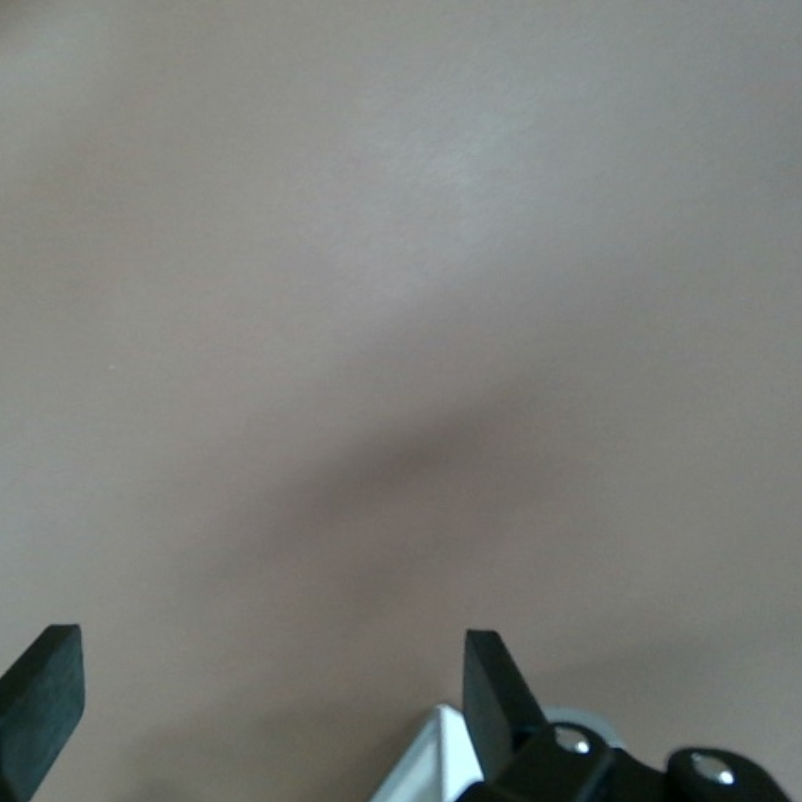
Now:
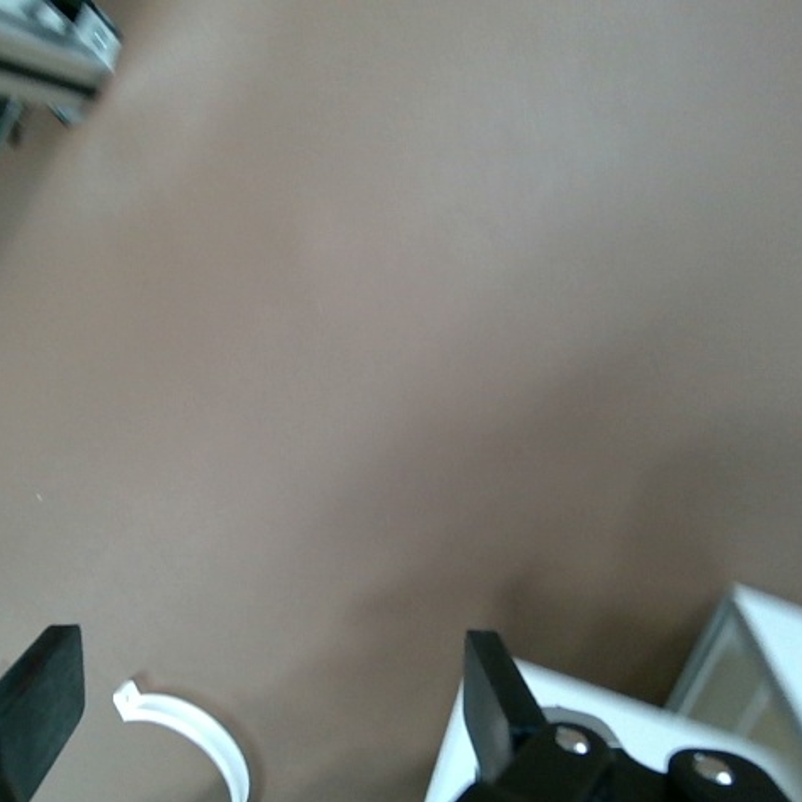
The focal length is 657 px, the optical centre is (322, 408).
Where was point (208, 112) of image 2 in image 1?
[32, 143]
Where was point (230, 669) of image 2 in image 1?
out of view
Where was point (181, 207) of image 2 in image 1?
out of view
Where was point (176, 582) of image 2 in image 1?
out of view
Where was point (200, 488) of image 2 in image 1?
out of view
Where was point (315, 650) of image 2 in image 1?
hidden
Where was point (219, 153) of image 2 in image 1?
[35, 187]
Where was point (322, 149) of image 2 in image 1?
[140, 215]
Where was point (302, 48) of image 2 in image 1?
[138, 110]
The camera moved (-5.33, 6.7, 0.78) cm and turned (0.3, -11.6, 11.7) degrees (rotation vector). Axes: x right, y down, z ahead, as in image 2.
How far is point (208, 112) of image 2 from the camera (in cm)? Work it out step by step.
Match in image 1: (32, 143)
Lens distortion: small
With the camera's turn undone = (32, 143) rotated by (-0.3, 11.6, -11.7) degrees = (137, 212)
Shift in y = 212 - 112 = 100 px
Pixels from centre = 212 - 408 = -196 px
Depth = (focal length × move down - pixels from centre × move ahead) / shift = (657 × 6.7 - (-196) × 0.78) / 100 = (4401.9 - (-152.88)) / 100 = 4554.78 / 100 = 45.5 cm
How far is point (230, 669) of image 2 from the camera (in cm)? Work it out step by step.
Match in image 1: out of view, so can't triangulate
Depth ≈ 57.8 cm
